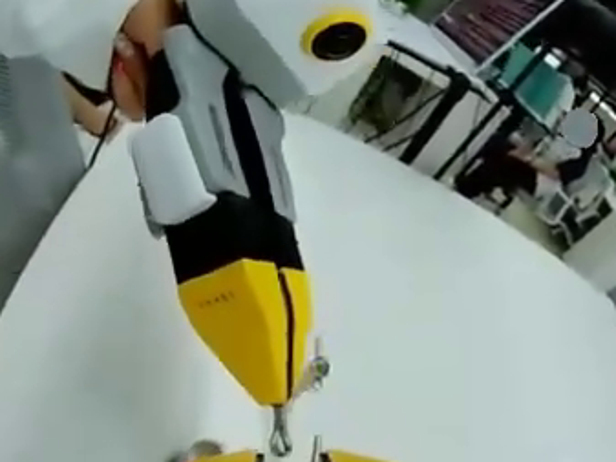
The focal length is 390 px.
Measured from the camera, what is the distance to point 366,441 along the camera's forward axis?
0.870ft

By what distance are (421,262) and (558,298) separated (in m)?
0.383

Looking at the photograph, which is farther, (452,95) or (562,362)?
(452,95)

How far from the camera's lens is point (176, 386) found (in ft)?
0.758

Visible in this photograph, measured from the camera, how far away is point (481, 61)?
56.4cm

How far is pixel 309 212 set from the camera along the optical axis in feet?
1.383

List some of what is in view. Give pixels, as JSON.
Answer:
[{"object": "thin cotter pin", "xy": [282, 435]}]

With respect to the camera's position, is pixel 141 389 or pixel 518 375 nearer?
pixel 141 389

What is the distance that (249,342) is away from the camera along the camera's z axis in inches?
4.18

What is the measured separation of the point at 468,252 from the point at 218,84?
49.2cm

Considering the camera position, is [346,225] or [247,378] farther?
[346,225]

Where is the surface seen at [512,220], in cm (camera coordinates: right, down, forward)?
(165.5, -13.4, 284.2)

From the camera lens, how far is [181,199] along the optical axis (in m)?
0.105

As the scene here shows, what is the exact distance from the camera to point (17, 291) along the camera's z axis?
8.54 inches

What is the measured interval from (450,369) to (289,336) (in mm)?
294

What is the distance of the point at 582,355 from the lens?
538mm

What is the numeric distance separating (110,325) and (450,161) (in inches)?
77.15

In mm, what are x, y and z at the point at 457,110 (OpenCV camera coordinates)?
(808, -664, 1923)
